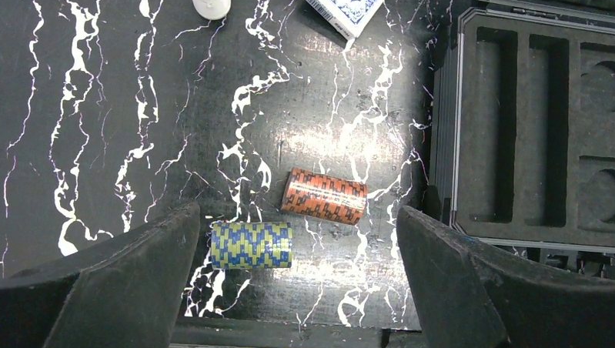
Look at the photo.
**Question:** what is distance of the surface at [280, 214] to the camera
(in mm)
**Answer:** Roughly 313 millimeters.

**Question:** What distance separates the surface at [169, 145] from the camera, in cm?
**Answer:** Roughly 30.2 centimeters.

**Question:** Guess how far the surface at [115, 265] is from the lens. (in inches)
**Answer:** Roughly 3.3 inches.

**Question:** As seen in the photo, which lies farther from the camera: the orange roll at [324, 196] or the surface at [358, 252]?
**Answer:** The surface at [358, 252].

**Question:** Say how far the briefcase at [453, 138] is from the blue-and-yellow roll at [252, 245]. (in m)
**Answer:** Roughly 0.193 meters.

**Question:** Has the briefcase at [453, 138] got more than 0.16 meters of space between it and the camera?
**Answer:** Yes.

